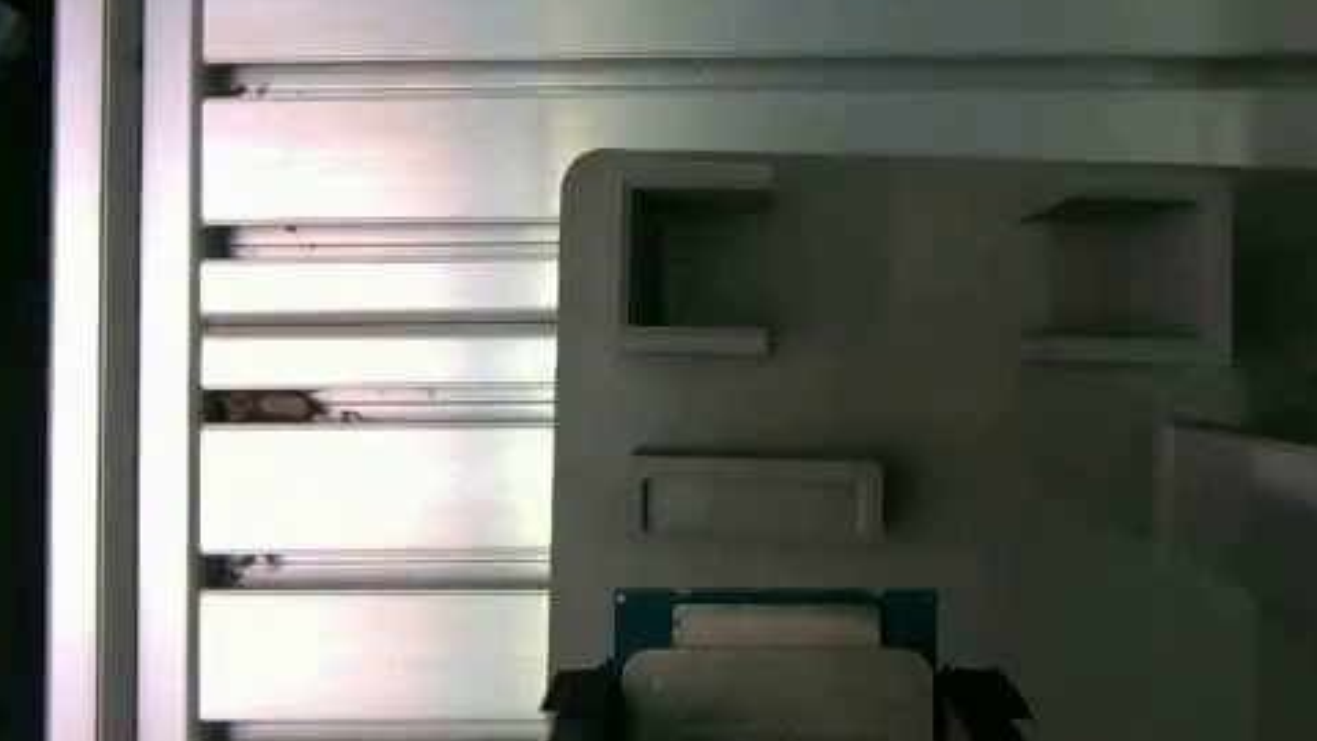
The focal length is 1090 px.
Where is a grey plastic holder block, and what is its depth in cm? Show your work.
Position in the image: (687, 498)
Opposite edges: (631, 497), (881, 503)
Size in pixels = sqrt((881 - 631)^2 + (503 - 497)^2) = 250 px
True size: about 5.5 cm
Depth = focal length * true size / size in pixels = 1090 * 5.5 / 250 = 24.0 cm
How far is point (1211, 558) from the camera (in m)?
0.232
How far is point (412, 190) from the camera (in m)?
0.262
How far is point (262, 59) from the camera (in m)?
0.264
